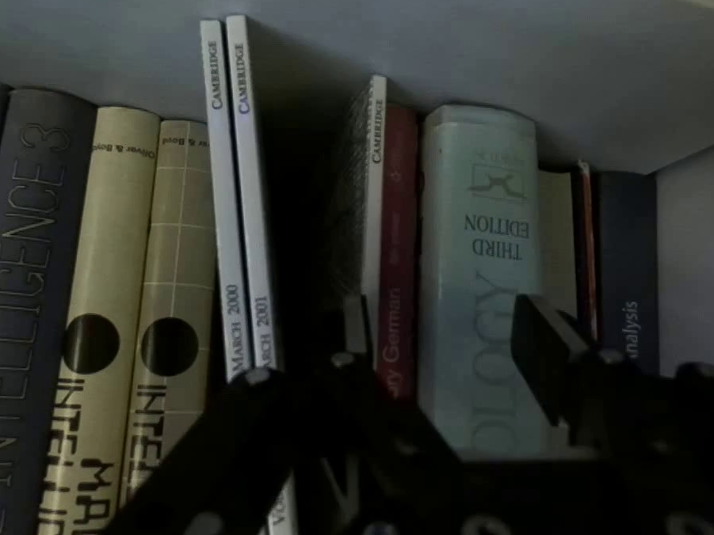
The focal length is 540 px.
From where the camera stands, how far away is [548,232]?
0.22 meters

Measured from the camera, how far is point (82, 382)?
8.15 inches

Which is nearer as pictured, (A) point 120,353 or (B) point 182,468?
(B) point 182,468

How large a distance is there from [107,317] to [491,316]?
148 millimetres

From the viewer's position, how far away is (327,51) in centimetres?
17.7

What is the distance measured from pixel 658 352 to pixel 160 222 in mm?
215

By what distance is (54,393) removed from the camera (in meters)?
0.21

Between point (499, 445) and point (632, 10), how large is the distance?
0.13 m

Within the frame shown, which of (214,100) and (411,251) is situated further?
(411,251)

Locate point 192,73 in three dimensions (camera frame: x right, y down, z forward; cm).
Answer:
(-6.1, -7.2, 19.9)

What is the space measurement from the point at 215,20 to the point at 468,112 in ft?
0.30

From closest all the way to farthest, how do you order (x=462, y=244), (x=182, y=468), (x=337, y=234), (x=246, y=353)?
(x=182, y=468) < (x=246, y=353) < (x=462, y=244) < (x=337, y=234)

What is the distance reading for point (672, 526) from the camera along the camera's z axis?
0.234ft

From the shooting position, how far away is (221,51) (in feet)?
0.55

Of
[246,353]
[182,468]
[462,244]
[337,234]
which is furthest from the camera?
[337,234]

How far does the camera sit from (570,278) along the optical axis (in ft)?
0.73

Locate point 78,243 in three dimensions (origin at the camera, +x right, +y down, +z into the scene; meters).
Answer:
(-0.114, -0.010, 0.218)

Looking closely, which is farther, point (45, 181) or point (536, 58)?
point (45, 181)

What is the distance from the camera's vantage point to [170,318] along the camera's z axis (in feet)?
0.72

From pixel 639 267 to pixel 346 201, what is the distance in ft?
0.43

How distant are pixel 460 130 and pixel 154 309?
13.8 centimetres

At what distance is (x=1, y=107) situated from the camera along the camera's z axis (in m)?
0.22

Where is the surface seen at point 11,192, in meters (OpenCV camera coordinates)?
(-0.137, -0.030, 0.211)
